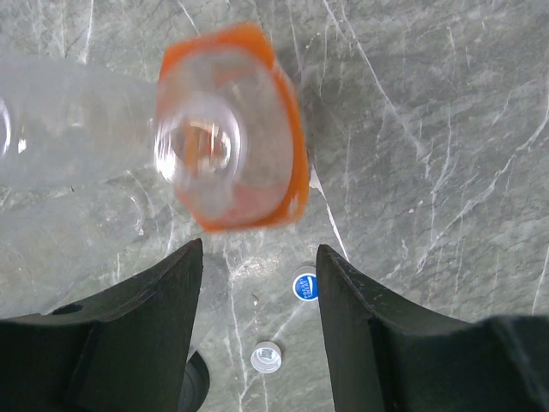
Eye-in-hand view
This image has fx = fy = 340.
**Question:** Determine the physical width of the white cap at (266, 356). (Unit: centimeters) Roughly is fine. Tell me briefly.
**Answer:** The breadth of the white cap at (266, 356) is about 3 cm.

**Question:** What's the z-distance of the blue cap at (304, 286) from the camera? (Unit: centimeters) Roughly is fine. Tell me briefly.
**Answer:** The blue cap at (304, 286) sits 31 cm from the camera.

